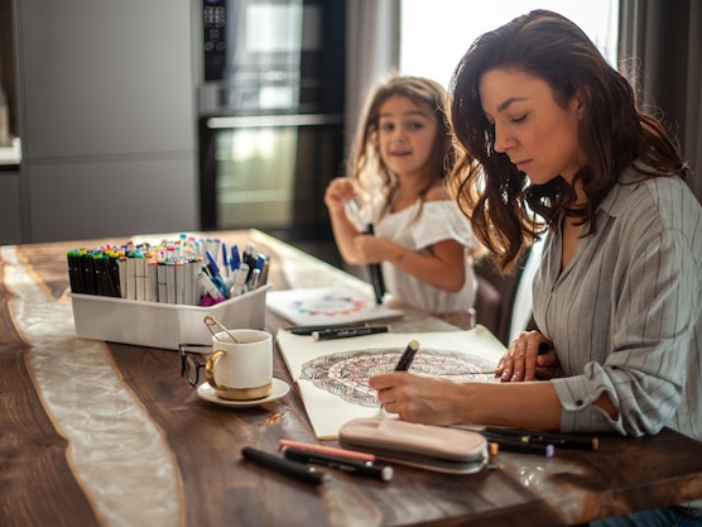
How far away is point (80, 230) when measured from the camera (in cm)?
395

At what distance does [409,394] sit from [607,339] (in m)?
0.36

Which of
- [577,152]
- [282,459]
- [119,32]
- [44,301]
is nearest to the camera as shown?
[282,459]

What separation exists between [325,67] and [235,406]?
313 cm

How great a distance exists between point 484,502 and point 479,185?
3.50ft

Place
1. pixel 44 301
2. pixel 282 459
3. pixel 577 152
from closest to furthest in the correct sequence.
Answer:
pixel 282 459 < pixel 577 152 < pixel 44 301

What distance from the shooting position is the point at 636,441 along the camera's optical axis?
124 cm

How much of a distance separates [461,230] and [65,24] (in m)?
2.10

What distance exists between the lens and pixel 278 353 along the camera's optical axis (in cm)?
170

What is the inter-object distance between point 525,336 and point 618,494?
50 centimetres

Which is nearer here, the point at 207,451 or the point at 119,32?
the point at 207,451

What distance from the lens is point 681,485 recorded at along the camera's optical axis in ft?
3.72

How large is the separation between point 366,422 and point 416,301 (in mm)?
1261

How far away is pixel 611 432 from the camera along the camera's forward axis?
1.27 metres

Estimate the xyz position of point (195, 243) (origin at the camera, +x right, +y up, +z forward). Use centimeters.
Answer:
(-30, 4, 191)

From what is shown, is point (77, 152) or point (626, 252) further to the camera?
point (77, 152)

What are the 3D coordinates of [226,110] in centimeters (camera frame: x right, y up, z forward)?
(-52, 63, 409)

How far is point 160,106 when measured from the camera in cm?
396

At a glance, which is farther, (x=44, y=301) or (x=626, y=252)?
(x=44, y=301)

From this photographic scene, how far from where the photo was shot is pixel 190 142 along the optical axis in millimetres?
4025

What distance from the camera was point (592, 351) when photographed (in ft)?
4.87

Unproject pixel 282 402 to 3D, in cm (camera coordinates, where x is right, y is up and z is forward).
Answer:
(-10, -20, 141)

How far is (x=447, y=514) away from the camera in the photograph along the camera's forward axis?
1038 millimetres
